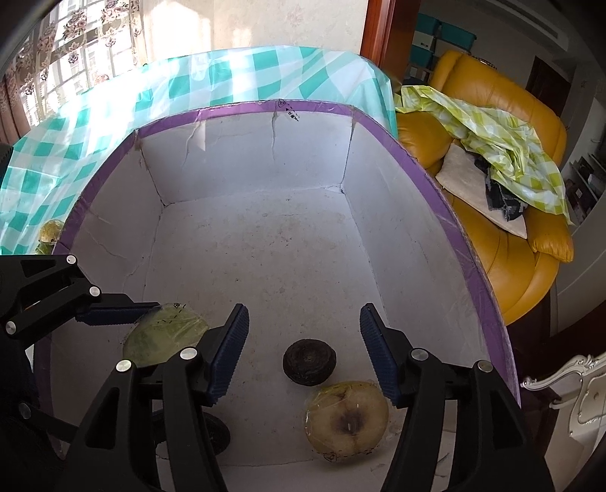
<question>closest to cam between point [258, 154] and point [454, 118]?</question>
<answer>Point [258, 154]</answer>
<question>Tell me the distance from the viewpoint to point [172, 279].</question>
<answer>21.0 centimeters</answer>
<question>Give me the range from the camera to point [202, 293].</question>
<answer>20.5 centimeters</answer>
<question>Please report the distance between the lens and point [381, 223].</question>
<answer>21.1 centimeters</answer>
